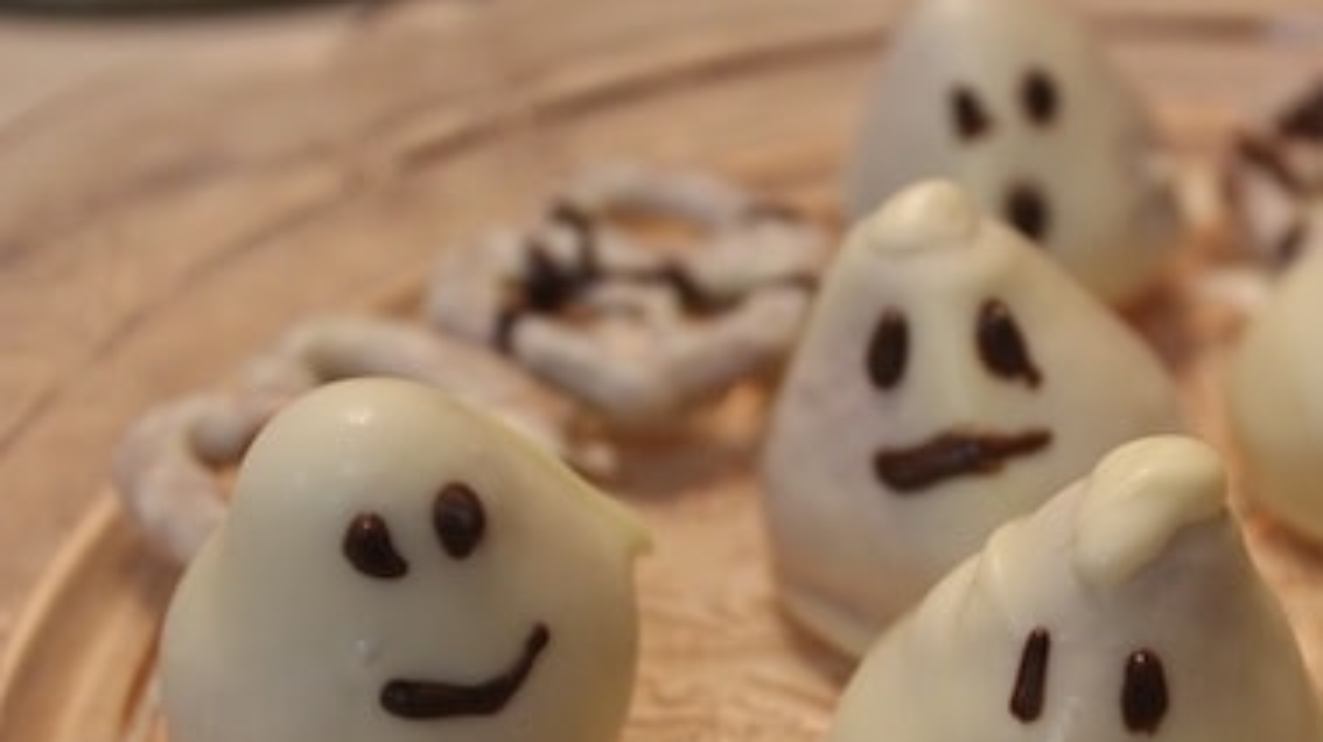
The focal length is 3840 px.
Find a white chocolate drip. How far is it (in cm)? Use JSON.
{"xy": [1146, 505], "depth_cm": 26.6}
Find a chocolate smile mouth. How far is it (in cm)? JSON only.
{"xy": [953, 456], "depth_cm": 30.5}
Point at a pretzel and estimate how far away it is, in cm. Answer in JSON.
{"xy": [267, 383], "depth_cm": 32.8}
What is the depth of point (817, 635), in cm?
32.4
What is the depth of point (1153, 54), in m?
0.398
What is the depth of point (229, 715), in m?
0.285
